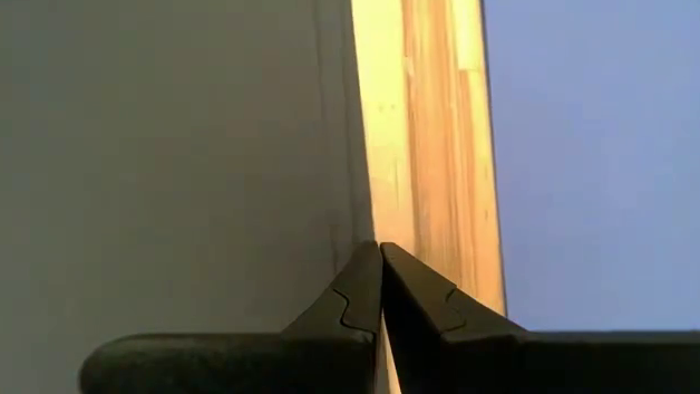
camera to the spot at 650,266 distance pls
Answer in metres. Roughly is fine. 0.13
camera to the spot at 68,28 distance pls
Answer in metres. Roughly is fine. 0.11
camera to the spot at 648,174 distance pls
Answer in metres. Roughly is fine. 0.13
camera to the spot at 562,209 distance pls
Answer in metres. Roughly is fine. 0.12
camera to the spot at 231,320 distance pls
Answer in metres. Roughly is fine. 0.11
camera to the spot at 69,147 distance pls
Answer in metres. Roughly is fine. 0.11
